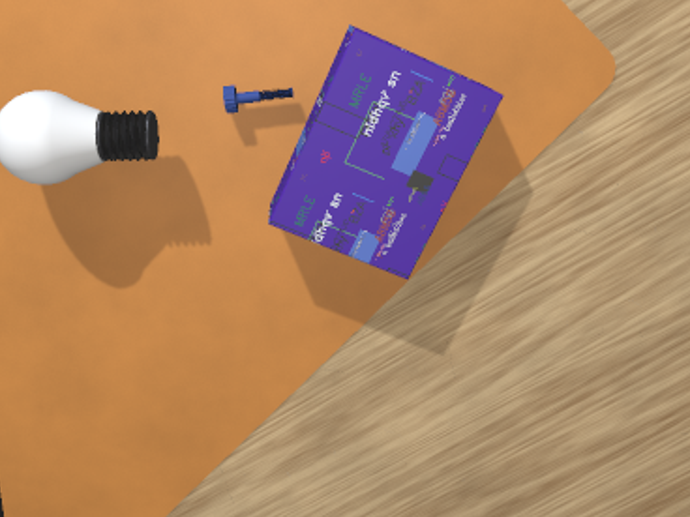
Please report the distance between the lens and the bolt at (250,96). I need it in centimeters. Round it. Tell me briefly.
Roughly 34 cm.
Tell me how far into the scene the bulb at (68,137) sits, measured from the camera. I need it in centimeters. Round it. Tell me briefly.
Maybe 31 cm.
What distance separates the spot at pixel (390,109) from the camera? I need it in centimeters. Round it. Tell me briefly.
32 cm.
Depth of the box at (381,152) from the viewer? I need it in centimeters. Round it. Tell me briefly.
I'd estimate 33 cm.
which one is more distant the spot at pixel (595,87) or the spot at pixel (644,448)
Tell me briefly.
The spot at pixel (644,448) lies farther out.
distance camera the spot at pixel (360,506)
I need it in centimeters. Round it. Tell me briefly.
It's 46 cm away.
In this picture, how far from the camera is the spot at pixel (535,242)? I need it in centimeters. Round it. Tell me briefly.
Its depth is about 40 cm.
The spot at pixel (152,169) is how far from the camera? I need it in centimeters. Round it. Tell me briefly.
It's 36 cm away.
